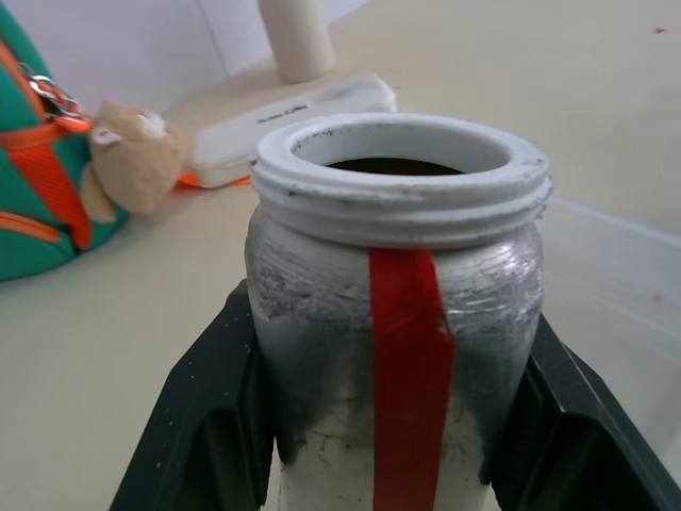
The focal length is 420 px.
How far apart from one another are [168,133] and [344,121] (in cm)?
30.1

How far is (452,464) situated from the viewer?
63mm

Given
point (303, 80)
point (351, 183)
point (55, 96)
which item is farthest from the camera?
point (303, 80)

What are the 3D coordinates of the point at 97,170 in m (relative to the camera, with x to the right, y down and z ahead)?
(-0.184, -0.065, 0.315)

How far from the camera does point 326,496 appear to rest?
6.9 centimetres

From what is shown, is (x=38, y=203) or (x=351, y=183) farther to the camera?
(x=38, y=203)

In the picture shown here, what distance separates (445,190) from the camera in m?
0.051

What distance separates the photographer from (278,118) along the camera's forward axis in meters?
0.411

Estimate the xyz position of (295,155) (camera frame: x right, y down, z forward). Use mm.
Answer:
(-7, -16, 65)

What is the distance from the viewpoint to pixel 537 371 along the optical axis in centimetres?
6.2

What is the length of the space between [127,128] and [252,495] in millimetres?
317

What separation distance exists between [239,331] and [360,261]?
0.026 meters

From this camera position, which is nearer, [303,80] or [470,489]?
[470,489]

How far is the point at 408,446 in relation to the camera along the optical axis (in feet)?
0.198

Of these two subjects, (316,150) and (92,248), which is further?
(92,248)

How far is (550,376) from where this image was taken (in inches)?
2.39

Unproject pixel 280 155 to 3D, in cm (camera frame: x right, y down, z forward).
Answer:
(-0.8, -1.4, 5.9)

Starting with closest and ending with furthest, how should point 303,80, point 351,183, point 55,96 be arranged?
point 351,183 → point 55,96 → point 303,80

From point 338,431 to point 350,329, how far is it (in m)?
0.018

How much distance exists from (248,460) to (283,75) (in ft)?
1.855

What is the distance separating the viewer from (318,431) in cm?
6.3

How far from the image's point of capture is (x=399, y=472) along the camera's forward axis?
63 mm

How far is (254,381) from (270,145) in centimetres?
3.5
